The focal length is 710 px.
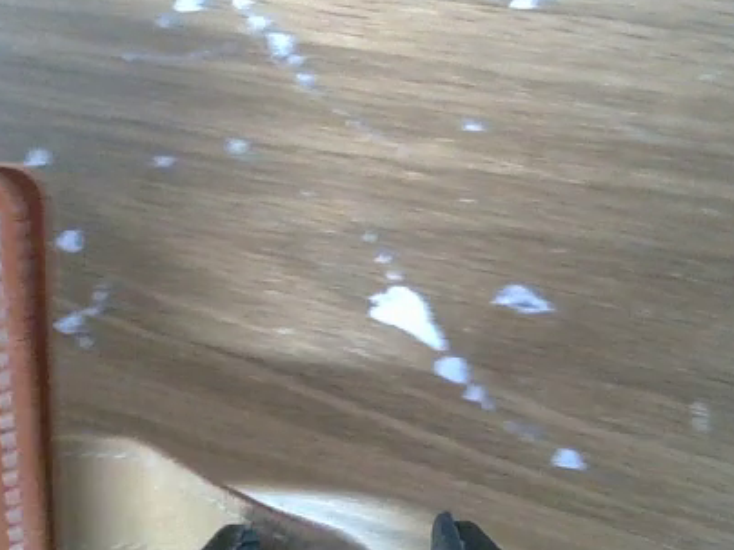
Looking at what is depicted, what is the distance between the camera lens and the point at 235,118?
129mm

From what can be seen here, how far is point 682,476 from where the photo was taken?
0.11m

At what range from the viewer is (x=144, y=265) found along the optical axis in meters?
0.13

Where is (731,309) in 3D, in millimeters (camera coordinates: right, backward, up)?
(55, -109, -5)

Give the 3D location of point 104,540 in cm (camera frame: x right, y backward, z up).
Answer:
(-4.4, -11.5, -4.5)

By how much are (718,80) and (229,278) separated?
0.09 m

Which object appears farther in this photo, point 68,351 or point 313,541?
point 68,351

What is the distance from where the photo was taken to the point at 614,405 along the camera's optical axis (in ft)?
0.37

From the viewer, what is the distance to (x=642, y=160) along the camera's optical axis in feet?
0.37

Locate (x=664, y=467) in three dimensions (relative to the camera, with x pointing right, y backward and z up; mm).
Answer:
(46, -110, -30)

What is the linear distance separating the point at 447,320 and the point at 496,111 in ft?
0.12

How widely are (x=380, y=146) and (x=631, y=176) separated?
0.133 feet

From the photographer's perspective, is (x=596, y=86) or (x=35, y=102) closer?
(x=596, y=86)

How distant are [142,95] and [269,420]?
2.56 inches

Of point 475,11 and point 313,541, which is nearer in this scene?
point 313,541

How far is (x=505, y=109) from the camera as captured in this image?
0.12 meters

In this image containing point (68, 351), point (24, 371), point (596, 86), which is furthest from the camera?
point (68, 351)

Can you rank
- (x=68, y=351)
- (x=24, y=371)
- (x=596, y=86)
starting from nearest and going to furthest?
(x=24, y=371) → (x=596, y=86) → (x=68, y=351)

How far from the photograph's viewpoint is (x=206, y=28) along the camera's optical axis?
13.1 centimetres

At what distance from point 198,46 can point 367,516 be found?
0.09 meters

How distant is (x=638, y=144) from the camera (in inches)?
4.44

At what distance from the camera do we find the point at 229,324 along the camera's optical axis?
12.8cm
